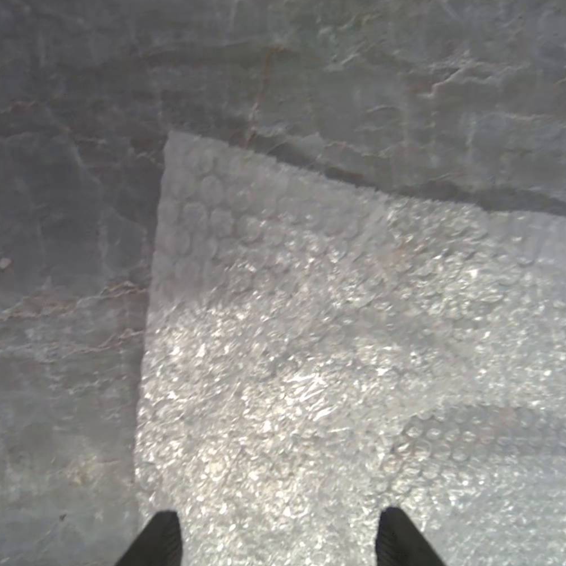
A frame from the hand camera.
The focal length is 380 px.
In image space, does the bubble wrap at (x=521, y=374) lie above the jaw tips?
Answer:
Yes.
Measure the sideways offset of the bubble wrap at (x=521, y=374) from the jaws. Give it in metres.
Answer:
For the bubble wrap at (x=521, y=374): 0.140 m right.
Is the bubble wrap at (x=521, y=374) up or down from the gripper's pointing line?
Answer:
The gripper should go down.
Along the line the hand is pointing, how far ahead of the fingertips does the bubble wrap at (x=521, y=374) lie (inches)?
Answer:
4.4 in in the pointing direction.
